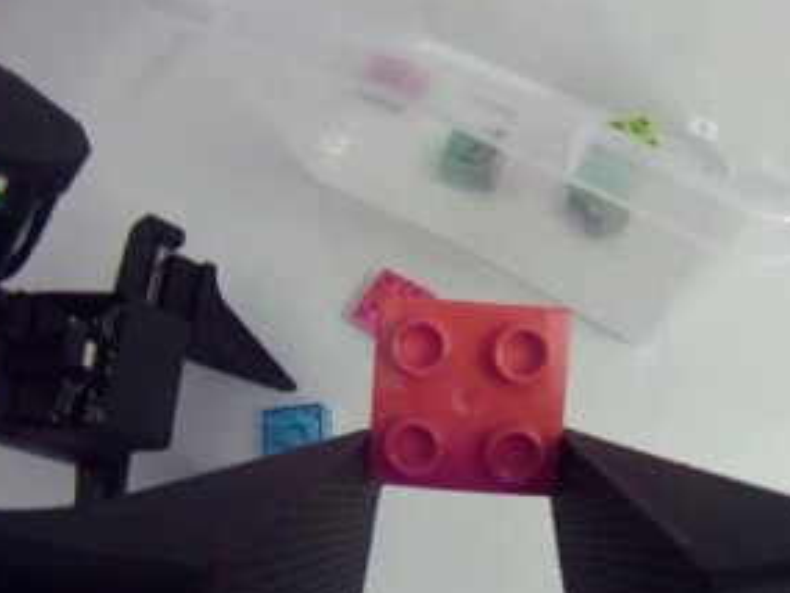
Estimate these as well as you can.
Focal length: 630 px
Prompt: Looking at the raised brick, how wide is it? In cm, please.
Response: 3.0 cm.

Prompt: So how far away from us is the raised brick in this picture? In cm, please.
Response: 9.9 cm.

